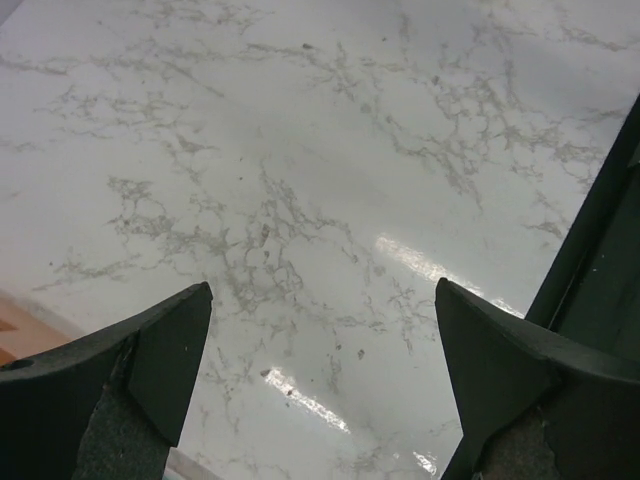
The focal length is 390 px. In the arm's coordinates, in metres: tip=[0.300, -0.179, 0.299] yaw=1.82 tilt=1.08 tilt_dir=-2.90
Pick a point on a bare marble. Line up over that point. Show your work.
Bare marble: pixel (316, 157)
Where the gripper would land: (321, 309)
Error right in the image ≈ -0.006 m
Error up in the image ≈ 0.174 m
Image right, in the arm's axes = (cos(yaw), sin(yaw)) = (cos(1.82), sin(1.82)) = (-0.247, 0.969)
Image up, in the arm's axes = (-sin(yaw), cos(yaw)) = (-0.969, -0.247)
Move = error right × image right + error up × image up = -0.006 × (-0.247, 0.969) + 0.174 × (-0.969, -0.247) = (-0.167, -0.049) m
Goal = tip + move = (0.300, -0.179) + (-0.167, -0.049) = (0.133, -0.228) m
Distance to move = √((-0.167)² + (-0.049)²) = 0.174 m
Lined up before moving (within 0.02 m)? 0.174 ≥ 0.02, so no
